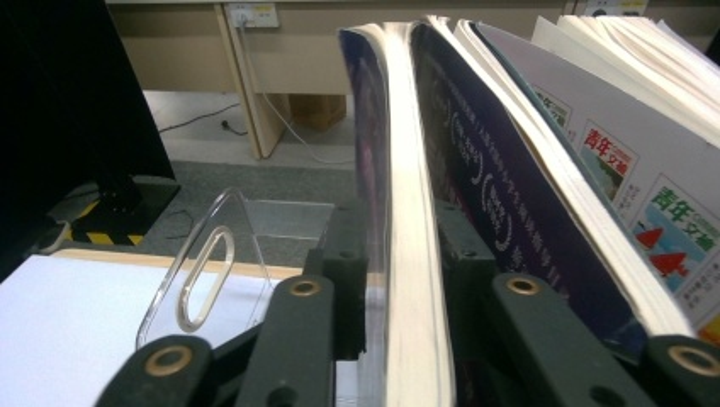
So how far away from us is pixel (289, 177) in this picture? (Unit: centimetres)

Approx. 162.3 centimetres

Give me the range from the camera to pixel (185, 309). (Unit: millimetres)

Approx. 232 millimetres

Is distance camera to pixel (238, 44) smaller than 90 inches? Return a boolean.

True

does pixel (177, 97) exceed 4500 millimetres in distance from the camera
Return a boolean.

False

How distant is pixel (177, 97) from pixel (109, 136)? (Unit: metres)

Approx. 1.096 metres

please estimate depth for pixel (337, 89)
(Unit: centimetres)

Approx. 147.9 centimetres

